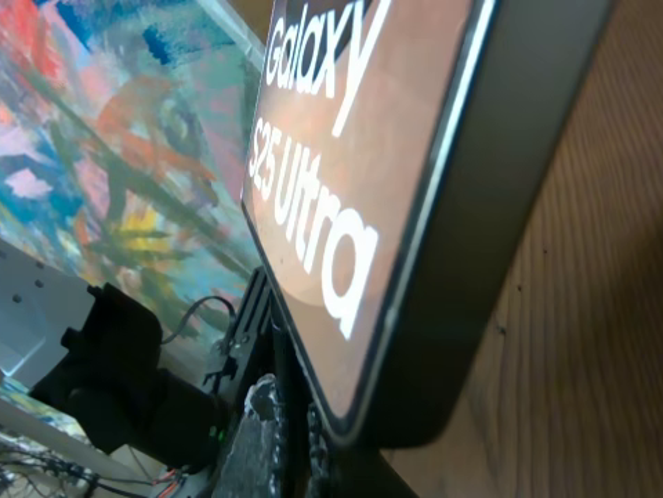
how far is the point at (3, 134) from the point at (287, 437) in real life
roughly 1218 mm
Work out how far the point at (270, 435) is from the camera's viewpoint.
It's about 68 mm away.
how far away is the point at (287, 437) from the camera in this shot
Maybe 68 mm.
Range to the point at (236, 145)?
The depth is 871 mm.
Estimate depth: the point at (598, 350).
Depth: 247 mm.
Which sits further from the lens, the point at (178, 397) or the point at (13, 332)?
Looks like the point at (178, 397).
